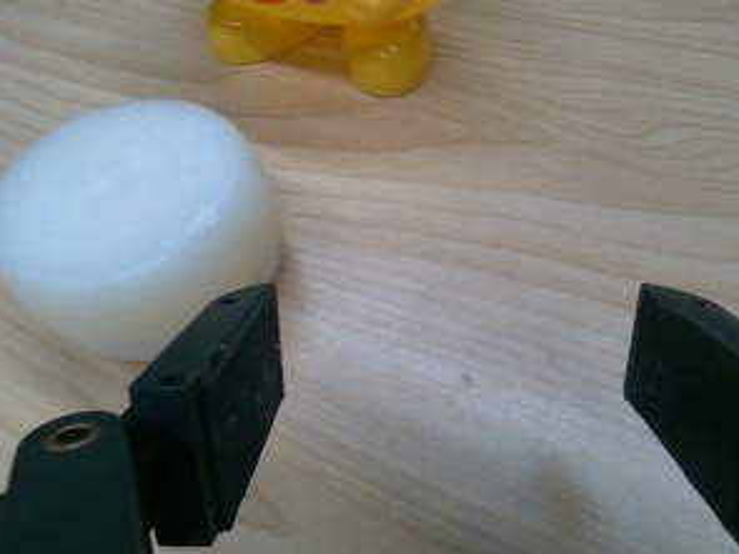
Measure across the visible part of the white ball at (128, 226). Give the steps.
Actual size ≈ 6.0 cm
Edge pixels: (19, 299), (249, 147)
Size in pixels = √((249 − 19)² + (299 − 147)²) = 276 px
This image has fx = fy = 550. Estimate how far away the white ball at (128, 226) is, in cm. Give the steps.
Depth = focal length × actual size / size in pixels = 550 × 6.0 / 276 = 12.0 cm
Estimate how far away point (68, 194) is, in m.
0.121
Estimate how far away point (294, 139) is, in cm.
18.3
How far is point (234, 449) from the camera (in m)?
0.074
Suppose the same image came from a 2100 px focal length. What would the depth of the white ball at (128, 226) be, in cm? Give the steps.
Depth = focal length × actual size / size in pixels = 2100 × 6.0 / 276 = 45.7 cm
